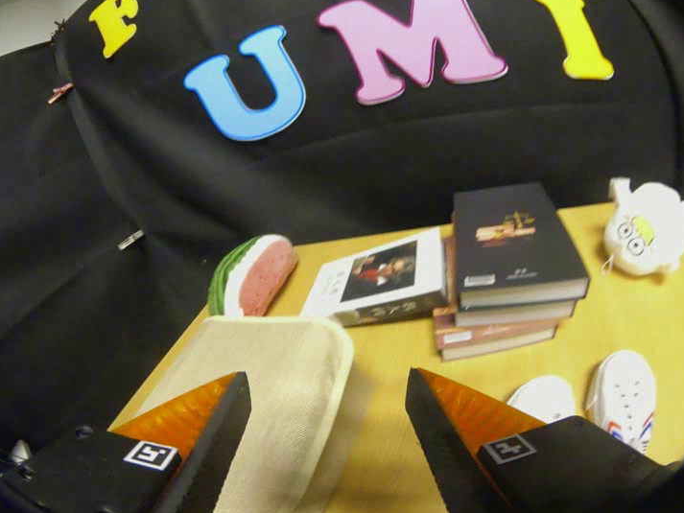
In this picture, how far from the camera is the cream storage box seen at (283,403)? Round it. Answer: 0.25 m
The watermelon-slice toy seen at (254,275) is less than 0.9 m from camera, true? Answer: Yes
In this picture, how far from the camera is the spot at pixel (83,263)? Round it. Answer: 0.80 m
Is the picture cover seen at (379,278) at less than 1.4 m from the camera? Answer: Yes
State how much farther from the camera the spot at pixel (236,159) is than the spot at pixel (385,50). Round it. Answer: 0.28 m
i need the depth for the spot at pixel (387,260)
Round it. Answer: 0.59 m
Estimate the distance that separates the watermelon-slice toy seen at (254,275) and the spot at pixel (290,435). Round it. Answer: 0.46 m
